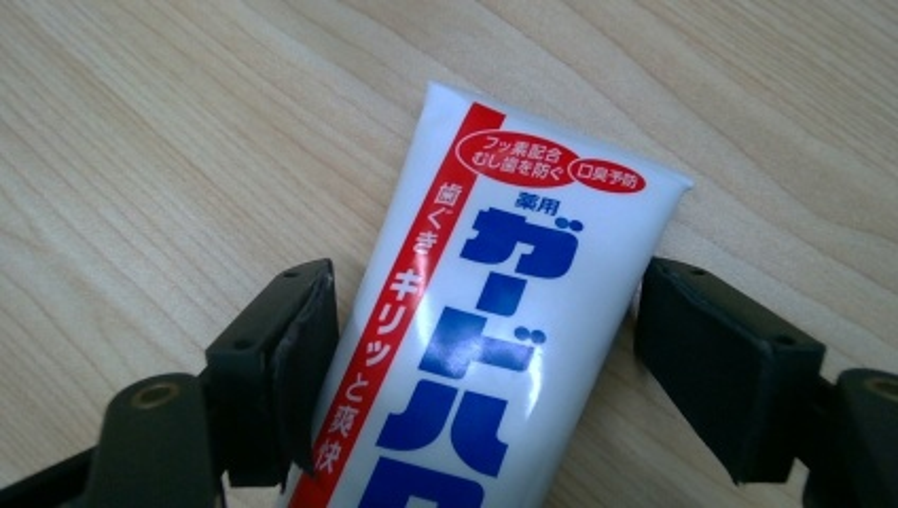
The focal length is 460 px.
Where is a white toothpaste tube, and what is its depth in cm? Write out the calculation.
Position in the image: (498, 318)
Edge pixels: (359, 294), (594, 379)
Size in pixels = √((594 − 359)² + (379 − 294)²) = 250 px
True size ≈ 4.6 cm
Distance from the camera = focal length × true size ÷ size in pixels = 460 × 4.6 ÷ 250 = 8.5 cm
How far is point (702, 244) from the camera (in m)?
0.109
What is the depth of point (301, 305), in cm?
7.4
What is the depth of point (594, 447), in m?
0.102
